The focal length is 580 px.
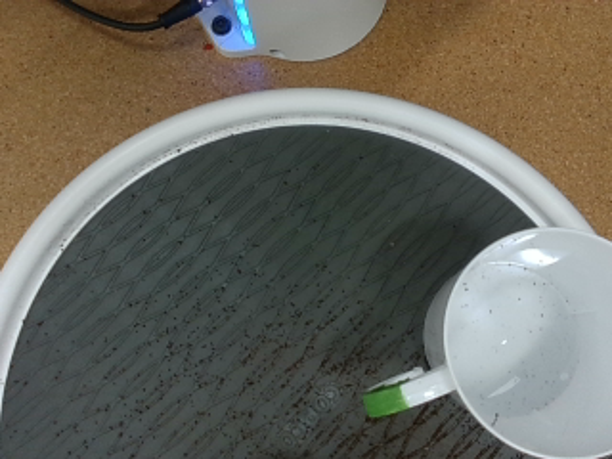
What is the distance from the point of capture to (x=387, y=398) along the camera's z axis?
192 millimetres

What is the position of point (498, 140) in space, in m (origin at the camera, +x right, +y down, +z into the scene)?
(0.146, -0.071, 0.470)

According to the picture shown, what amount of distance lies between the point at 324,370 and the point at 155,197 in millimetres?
113

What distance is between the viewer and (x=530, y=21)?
49.1 centimetres

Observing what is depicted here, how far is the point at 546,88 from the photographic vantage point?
47.8 centimetres

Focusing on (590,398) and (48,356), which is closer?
(590,398)

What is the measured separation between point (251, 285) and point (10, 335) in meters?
0.109

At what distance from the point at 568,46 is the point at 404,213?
0.303 meters

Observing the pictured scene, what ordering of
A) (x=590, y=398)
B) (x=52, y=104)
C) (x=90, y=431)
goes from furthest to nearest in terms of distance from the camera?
(x=52, y=104) → (x=90, y=431) → (x=590, y=398)

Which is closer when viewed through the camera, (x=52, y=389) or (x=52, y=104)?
(x=52, y=389)

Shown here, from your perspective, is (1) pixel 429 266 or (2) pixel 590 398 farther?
(1) pixel 429 266

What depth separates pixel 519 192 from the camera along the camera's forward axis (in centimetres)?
27.1

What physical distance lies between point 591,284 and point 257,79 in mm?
330

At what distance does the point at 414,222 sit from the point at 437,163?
0.101ft

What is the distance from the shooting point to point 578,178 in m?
0.463

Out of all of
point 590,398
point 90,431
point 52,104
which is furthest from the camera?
point 52,104

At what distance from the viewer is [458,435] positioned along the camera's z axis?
0.259 metres

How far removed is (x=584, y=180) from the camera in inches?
18.22

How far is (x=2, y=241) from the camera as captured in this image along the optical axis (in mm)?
446

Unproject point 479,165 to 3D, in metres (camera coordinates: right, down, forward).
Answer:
(0.077, -0.030, 0.275)

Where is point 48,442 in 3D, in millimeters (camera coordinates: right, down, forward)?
(-115, 93, 255)

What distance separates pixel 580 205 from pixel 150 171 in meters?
0.337

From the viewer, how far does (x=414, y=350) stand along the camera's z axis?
266 mm
